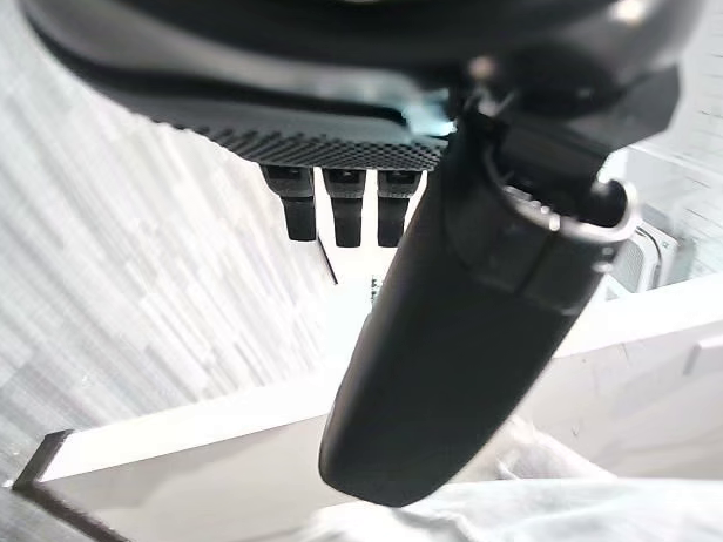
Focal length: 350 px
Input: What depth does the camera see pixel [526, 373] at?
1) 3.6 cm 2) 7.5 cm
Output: 2
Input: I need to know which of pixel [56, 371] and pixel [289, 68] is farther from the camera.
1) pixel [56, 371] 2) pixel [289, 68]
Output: 1
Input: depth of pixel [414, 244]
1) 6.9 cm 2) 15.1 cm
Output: 1
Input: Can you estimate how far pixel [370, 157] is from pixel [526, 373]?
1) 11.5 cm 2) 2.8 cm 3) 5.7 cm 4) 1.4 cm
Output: 3
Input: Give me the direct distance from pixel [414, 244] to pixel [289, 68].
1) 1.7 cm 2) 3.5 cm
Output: 2
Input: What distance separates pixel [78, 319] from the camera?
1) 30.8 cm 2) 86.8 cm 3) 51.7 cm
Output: 2
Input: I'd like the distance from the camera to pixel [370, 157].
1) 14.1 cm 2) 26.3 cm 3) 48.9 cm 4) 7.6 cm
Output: 4
